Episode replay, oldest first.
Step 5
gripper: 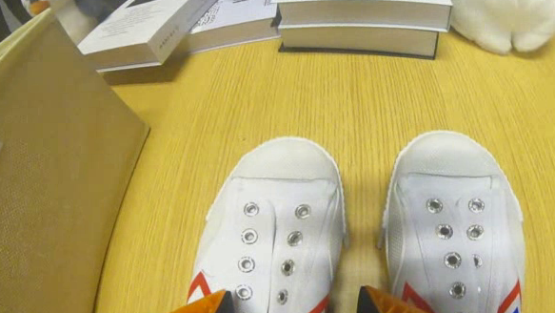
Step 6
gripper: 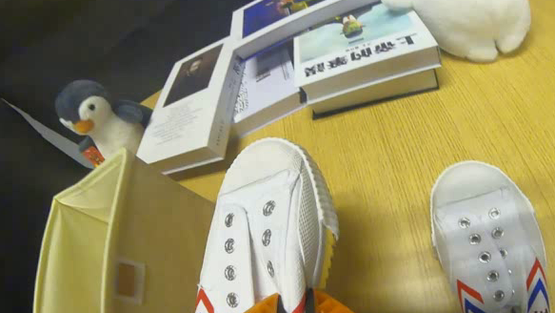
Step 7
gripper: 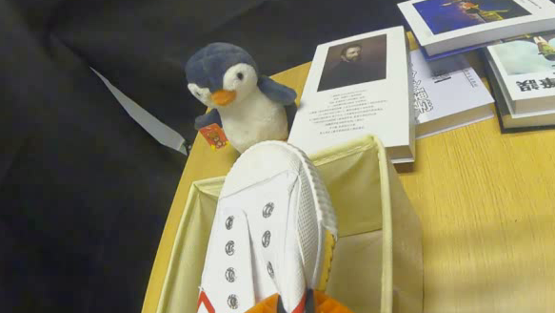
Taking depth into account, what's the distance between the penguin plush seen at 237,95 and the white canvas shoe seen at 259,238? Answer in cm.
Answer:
Just about 31.5 centimetres.
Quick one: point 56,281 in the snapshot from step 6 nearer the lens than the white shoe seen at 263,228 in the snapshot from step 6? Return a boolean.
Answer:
False
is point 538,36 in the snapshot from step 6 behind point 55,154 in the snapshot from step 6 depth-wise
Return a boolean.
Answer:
False
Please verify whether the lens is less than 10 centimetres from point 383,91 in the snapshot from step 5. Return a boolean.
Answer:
False
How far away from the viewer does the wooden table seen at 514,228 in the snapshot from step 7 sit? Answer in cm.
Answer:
24.8 centimetres, roughly.
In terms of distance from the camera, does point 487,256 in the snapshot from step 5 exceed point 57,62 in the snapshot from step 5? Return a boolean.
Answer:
False
